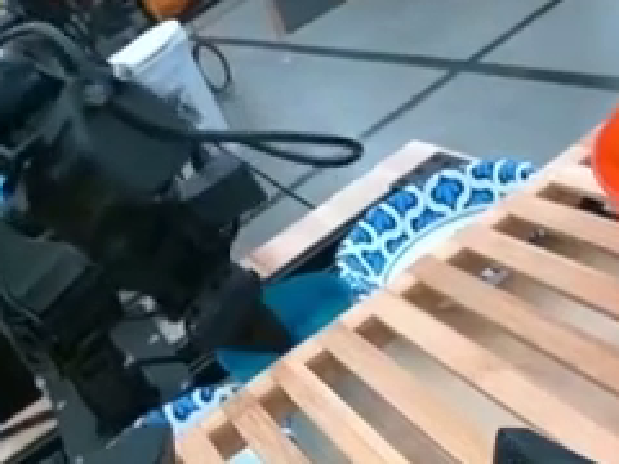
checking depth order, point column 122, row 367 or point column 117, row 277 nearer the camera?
point column 117, row 277
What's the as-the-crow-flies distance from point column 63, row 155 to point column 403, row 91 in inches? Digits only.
127.6
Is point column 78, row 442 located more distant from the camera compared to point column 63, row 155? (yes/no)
yes
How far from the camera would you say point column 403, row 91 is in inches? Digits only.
142.6
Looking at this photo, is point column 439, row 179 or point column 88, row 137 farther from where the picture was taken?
point column 439, row 179
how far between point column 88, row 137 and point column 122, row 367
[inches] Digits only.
11.4
